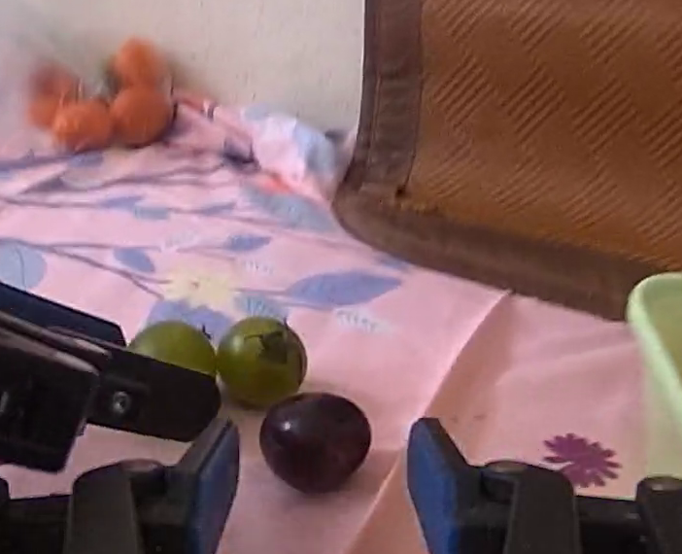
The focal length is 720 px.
Prompt: Does this frame include the green fruits? (Y/N)
Response: Y

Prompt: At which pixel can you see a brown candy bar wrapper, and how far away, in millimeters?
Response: Not in the image

Prompt: Seen from the camera, which is farther off, pixel [29, 173] or the plum?
Response: Pixel [29, 173]

Prompt: How far away does pixel [276, 355] sit from the point where this was shot? In millimeters, please.
Response: Around 215 millimetres

Prompt: distance from camera to pixel [670, 290]? In millimeters, please.
Response: Around 215 millimetres

